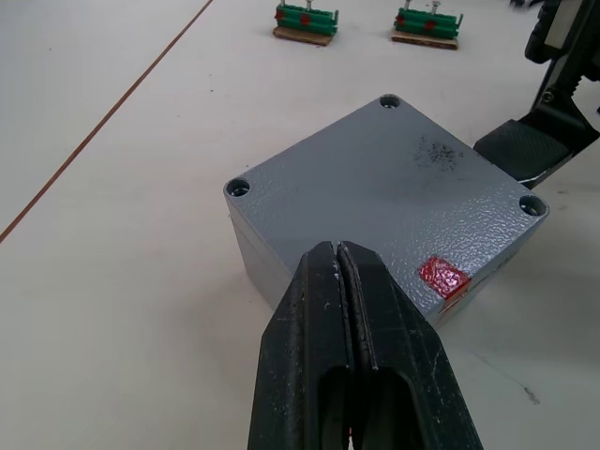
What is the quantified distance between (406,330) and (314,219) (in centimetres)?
5.5

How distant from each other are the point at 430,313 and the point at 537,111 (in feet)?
0.380

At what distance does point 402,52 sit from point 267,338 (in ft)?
0.867

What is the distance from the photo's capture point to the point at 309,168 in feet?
0.407

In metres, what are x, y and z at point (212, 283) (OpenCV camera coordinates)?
(-0.038, 0.026, 0.161)

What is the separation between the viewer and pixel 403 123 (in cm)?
13.6

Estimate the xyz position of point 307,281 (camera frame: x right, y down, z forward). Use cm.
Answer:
(0.2, 1.2, 7.7)

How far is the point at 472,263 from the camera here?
103 millimetres

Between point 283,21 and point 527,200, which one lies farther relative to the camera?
point 283,21

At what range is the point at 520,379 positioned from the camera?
14.0cm

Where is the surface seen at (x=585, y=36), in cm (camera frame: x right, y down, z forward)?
(10.8, -7.1, 13.8)

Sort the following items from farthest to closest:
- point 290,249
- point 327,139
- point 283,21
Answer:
point 283,21, point 327,139, point 290,249

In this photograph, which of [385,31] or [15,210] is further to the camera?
[385,31]

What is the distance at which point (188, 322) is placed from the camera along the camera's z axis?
5.95 inches

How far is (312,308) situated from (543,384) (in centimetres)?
12.3

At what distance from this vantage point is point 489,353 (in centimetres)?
14.5

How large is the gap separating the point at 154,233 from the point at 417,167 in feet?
0.405

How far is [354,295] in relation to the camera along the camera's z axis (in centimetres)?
7.3

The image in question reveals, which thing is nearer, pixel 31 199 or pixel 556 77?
pixel 556 77

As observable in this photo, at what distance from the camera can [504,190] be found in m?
0.118

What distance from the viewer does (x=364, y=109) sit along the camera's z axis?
0.140m

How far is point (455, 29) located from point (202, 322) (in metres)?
0.268

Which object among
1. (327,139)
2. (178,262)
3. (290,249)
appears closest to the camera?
(290,249)
